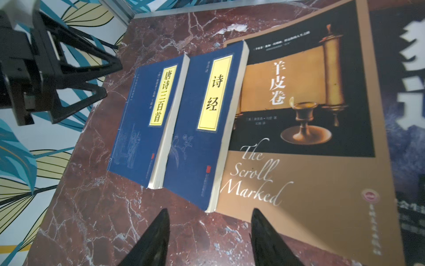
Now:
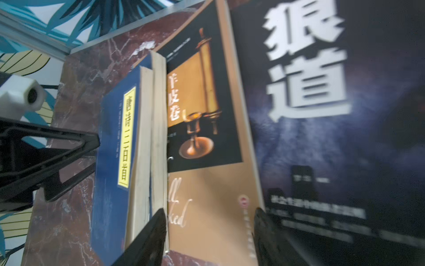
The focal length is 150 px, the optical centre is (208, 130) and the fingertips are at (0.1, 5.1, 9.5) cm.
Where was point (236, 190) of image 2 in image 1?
[361, 184]
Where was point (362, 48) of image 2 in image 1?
out of view
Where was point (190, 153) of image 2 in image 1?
[296, 139]
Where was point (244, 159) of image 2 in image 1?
[376, 155]
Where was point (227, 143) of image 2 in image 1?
[352, 137]
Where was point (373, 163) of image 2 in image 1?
out of view
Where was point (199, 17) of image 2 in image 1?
[327, 13]
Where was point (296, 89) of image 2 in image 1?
out of view
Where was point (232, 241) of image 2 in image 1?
[350, 233]
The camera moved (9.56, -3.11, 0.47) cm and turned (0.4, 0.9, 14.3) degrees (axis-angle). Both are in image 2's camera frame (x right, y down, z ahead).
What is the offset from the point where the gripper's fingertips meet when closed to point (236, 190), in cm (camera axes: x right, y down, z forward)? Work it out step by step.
Match in image 1: (361, 184)
Lens distortion: small
Without the rotation = (361, 184) rotated by (-0.4, -0.9, -14.3) degrees = (365, 146)
Disparity in x = 365 - 236 = 129 px
Pixels from centre = 365 - 208 = 157 px
Depth = (focal length × move right - pixels from centre × move ahead) / disparity = (150 × 9.56 - 157 × 0.47) / 129 = (1434 - 73.79) / 129 = 1360.21 / 129 = 10.5 cm
Right of the camera ≈ 2.0 cm
Down from the camera ≈ 3.9 cm
Offset = (right, down, depth) - fingertips = (2.0, 3.9, 10.5) - (0.1, 5.1, 9.5) = (1.9, -1.2, 1.0) cm
Would the fingertips close on that exact spot? maybe
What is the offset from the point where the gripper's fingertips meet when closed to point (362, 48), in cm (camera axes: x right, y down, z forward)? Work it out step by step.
Match in image 1: out of view, so can't triangulate
Estimated depth ≈ 9.2 cm
Right of the camera ≈ 9.5 cm
Down from the camera ≈ -4.7 cm
Offset = (right, down, depth) - fingertips = (9.5, -4.7, 9.2) - (0.1, 5.1, 9.5) = (9.4, -9.8, -0.3) cm
Would the fingertips close on that exact spot? no
